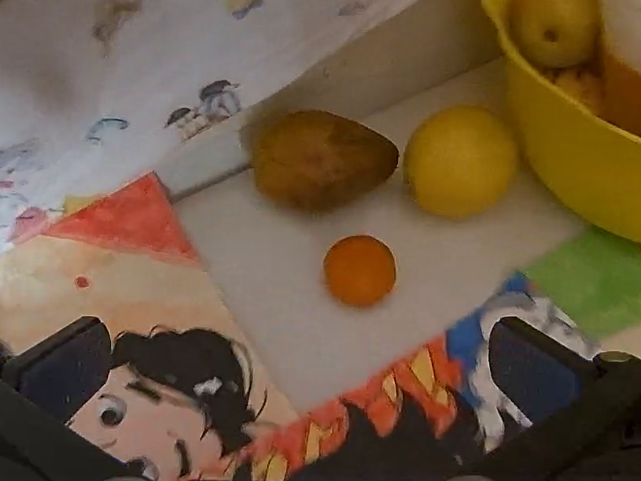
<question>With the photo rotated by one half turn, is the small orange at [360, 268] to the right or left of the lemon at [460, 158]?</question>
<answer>right</answer>
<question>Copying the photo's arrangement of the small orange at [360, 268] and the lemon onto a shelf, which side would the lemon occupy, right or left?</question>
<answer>right</answer>
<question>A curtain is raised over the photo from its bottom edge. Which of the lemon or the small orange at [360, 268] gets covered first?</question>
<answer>the small orange</answer>
